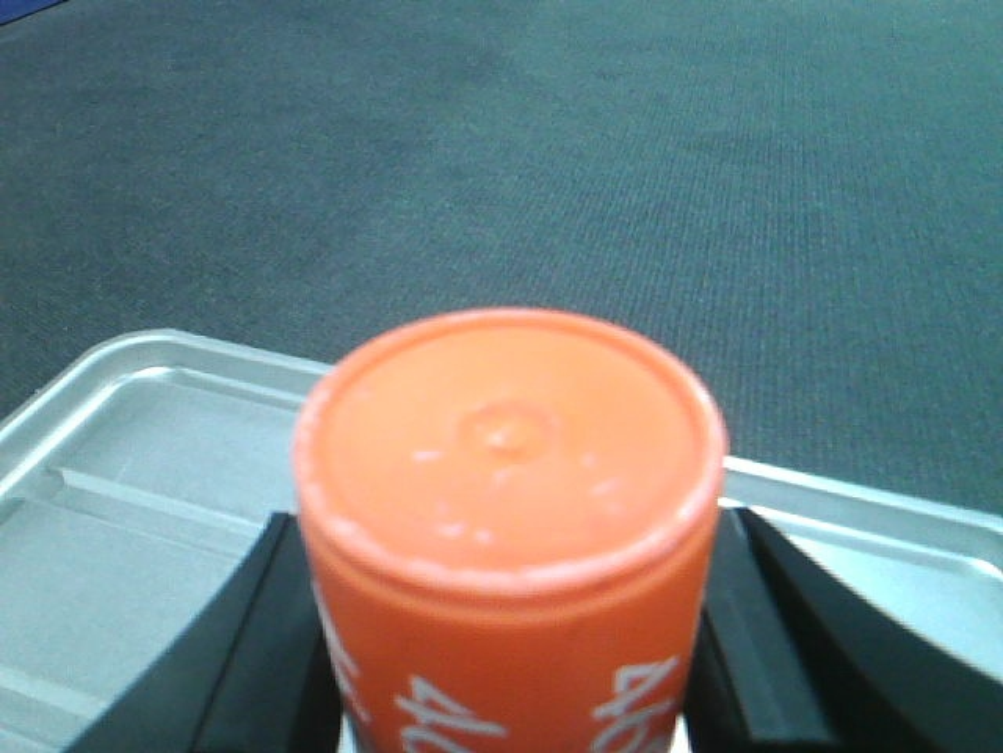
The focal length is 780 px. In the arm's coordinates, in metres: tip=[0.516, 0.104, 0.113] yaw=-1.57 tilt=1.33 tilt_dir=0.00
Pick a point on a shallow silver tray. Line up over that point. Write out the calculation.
Shallow silver tray: at (144, 466)
Spot straight below the gripper: (503, 543)
Gap right in the picture ~ -0.082 m
Gap up in the picture ~ 0.051 m
Picture right, in the arm's axes = (cos(yaw), sin(yaw)) = (cos(-1.57), sin(-1.57)) = (0.001, -1.000)
Picture up, in the arm's axes = (-sin(yaw), cos(yaw)) = (1.000, 0.001)
Move = gap right * picture right + gap up * picture up = -0.082 * (0.001, -1.000) + 0.051 * (1.000, 0.001) = (0.051, 0.082) m
Goal = tip + move = (0.516, 0.104) + (0.051, 0.082) = (0.567, 0.186) m
Length of the move = sqrt(0.051**2 + 0.082**2) = 0.097 m
Already lined up (within 0.02 m)? 0.097 >= 0.02, so no
